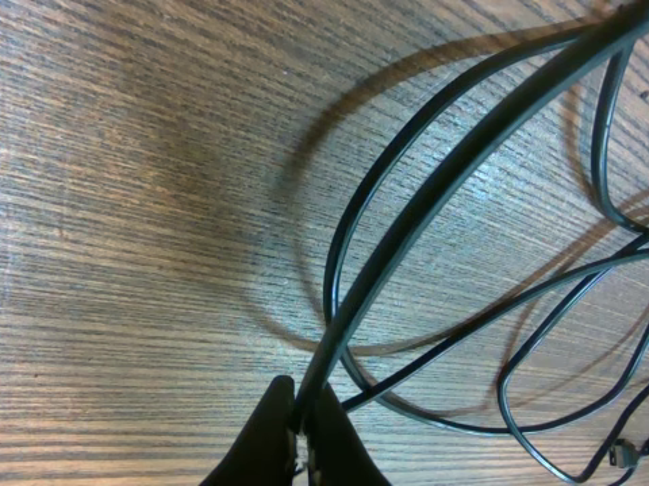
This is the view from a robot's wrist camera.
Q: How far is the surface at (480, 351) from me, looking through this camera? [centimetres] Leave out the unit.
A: 16.0
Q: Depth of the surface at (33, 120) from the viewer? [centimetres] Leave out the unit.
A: 6.9
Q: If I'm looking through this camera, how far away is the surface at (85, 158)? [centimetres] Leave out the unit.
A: 7.5
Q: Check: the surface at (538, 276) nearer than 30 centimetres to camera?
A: Yes.
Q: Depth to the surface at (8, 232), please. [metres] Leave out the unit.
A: 0.076
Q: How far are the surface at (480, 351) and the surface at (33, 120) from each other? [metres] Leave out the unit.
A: 0.150
